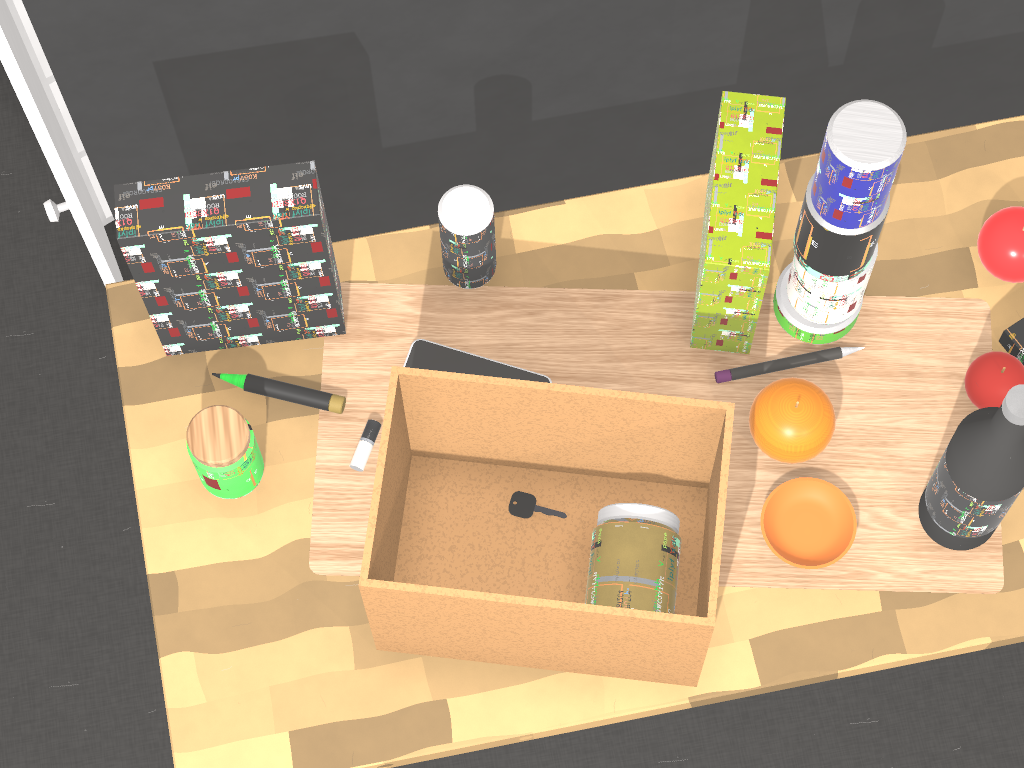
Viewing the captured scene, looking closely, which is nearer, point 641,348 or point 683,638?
point 683,638

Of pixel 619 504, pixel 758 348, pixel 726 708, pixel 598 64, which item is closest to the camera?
pixel 619 504

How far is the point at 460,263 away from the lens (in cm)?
210.4

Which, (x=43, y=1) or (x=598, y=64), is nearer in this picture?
(x=43, y=1)

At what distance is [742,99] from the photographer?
6.588 feet

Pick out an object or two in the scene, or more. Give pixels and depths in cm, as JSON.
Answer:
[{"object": "can", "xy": [467, 236], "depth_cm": 204.4}, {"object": "battery", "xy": [365, 445], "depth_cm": 209.1}]

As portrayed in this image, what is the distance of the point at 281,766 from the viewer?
1.995 metres

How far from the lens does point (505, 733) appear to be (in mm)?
2004

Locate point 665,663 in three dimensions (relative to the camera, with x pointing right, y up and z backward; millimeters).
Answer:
(138, -250, -1948)

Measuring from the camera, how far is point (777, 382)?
2059mm

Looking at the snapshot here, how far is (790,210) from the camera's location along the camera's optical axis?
2.191 meters

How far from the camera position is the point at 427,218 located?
8.611ft

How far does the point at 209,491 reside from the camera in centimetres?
208.2

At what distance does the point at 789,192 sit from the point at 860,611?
0.439 metres

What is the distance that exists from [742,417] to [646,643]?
1.025 feet

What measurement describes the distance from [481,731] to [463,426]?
0.924ft

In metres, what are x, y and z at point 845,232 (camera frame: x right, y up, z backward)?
(0.292, 0.133, -1.904)

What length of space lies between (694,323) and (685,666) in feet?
1.109
